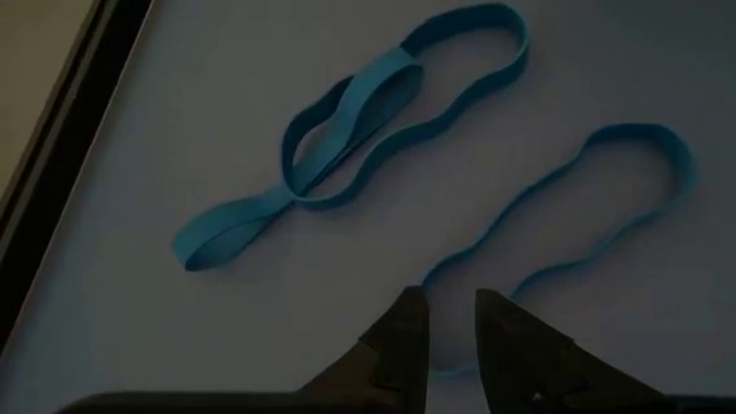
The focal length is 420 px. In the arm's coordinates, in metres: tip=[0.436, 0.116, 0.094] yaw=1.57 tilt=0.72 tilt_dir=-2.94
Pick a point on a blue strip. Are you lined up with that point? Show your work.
Blue strip: at (366, 98)
Spot straight below the gripper: (474, 343)
Offset right in the picture ≈ -0.045 m
Offset up in the picture ≈ 0.115 m
Picture right, in the arm's axes = (cos(yaw), sin(yaw)) = (cos(1.57), sin(1.57)) = (0.001, 1.000)
Picture up, in the arm's axes = (-sin(yaw), cos(yaw)) = (-1.000, 0.001)
Move = offset right × picture right + offset up × picture up = -0.045 × (0.001, 1.000) + 0.115 × (-1.000, 0.001) = (-0.115, -0.045) m
New position = tip + move = (0.436, 0.116) + (-0.115, -0.045) = (0.321, 0.071) m
Distance to move = √((-0.115)² + (-0.045)²) = 0.123 m
Lined up (within 0.02 m)? 0.123 ≥ 0.02, so no
